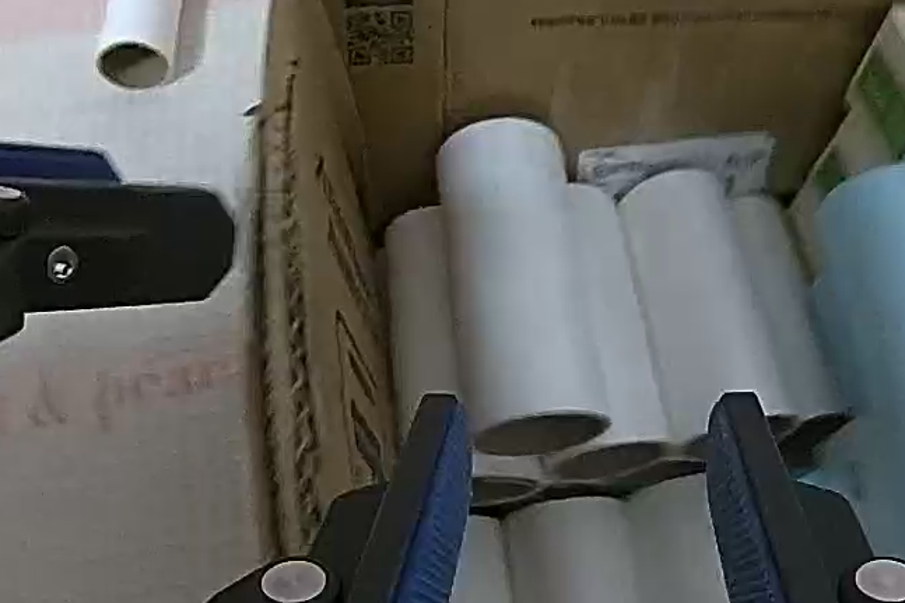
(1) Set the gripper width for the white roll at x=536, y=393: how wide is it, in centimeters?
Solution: Approximately 4.1cm
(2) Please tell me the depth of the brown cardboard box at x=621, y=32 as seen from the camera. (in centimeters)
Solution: Approximately 29.9cm
